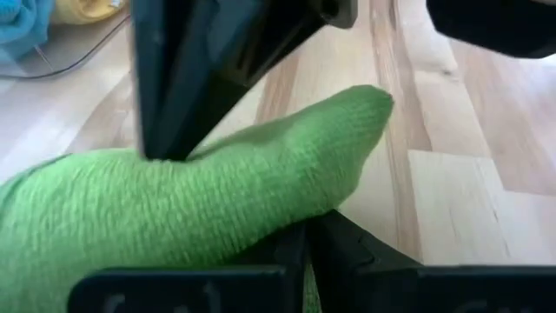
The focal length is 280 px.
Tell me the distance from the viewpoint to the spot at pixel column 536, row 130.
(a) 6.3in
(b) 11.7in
a
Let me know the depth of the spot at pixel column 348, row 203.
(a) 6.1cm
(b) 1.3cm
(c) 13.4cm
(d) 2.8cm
c
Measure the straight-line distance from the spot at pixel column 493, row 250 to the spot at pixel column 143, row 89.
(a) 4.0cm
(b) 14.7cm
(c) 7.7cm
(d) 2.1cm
b
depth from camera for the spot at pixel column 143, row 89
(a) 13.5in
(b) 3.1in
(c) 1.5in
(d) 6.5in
b
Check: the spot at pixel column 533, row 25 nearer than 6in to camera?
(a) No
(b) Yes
b
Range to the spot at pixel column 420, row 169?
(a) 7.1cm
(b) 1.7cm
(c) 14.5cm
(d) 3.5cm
c
